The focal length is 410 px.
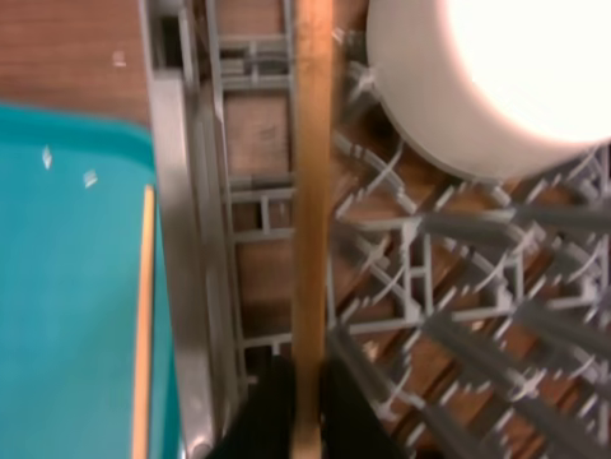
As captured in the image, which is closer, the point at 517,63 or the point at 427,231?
the point at 517,63

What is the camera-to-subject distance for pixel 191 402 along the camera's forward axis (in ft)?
0.38

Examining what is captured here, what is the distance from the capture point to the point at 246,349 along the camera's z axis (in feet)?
0.67

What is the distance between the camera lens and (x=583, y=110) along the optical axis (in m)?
0.14

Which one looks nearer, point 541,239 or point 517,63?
point 517,63

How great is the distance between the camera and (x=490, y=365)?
0.738 ft

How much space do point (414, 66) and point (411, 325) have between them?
13.3 centimetres

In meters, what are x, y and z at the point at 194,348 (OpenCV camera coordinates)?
(-0.031, 0.033, 0.115)

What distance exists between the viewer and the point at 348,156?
208 mm

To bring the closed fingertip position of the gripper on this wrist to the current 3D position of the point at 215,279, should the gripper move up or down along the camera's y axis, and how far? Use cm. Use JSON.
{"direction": "up", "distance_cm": 1.8}

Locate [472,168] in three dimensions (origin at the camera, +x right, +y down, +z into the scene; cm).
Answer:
(7.0, -2.5, 17.2)

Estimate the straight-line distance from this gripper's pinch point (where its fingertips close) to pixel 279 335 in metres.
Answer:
0.11

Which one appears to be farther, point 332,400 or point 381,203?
point 381,203

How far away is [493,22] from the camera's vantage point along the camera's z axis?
0.13 m

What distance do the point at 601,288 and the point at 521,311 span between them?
0.05 metres

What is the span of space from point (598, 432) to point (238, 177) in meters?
0.25

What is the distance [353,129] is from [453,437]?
6.91 inches

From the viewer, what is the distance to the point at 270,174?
0.20 metres

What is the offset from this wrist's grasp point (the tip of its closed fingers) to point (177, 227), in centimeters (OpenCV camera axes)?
(-3.4, -3.5, 1.7)

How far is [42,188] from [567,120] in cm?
22.3

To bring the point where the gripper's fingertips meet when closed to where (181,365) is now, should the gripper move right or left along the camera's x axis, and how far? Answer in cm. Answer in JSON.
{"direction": "left", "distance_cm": 3.5}

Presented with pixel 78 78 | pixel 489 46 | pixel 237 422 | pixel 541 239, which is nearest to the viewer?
pixel 237 422

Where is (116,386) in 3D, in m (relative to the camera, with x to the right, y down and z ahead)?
(-0.096, 0.080, 0.209)

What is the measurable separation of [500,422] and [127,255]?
224mm

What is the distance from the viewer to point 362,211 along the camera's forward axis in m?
0.21

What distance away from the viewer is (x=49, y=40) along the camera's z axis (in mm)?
194

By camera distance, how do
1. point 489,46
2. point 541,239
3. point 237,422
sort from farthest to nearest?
point 541,239 > point 489,46 > point 237,422
